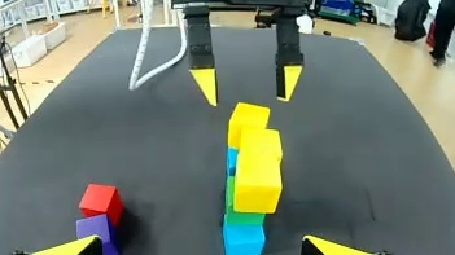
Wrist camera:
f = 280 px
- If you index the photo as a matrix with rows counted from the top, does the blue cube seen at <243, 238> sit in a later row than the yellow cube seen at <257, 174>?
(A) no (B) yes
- B
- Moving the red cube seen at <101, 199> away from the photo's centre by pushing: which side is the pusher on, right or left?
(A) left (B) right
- B
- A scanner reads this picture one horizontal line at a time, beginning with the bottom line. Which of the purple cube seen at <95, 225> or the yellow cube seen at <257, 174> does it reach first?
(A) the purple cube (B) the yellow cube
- A
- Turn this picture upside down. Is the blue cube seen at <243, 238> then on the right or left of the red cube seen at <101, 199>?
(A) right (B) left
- B
